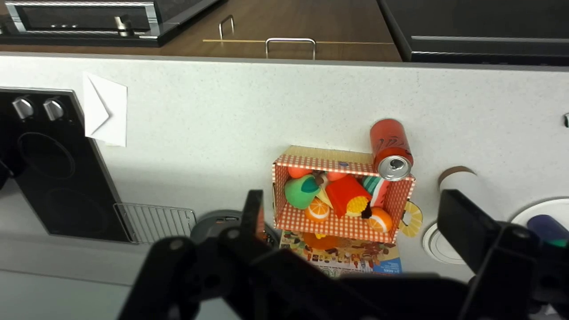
Give me the depth of the spot at 453,240. Roughly is fine. Say it as you would aloud.
Answer: fifteen centimetres
Is the spot at 219,263 more than 20 centimetres from where the picture was taken? (Y/N)
Answer: N
Given the spot at 174,200 and the envelope @ 113,113, return the one farther from the camera.
Answer: the spot at 174,200
What's the depth to the spot at 481,52? Roughly is fine. Say it as you would aloud.
Answer: sixty-four centimetres
How far away does the spot at 86,237 sit from the point where this was shot? Roughly is fine. Say it as you would aloud.
Answer: one hundred three centimetres
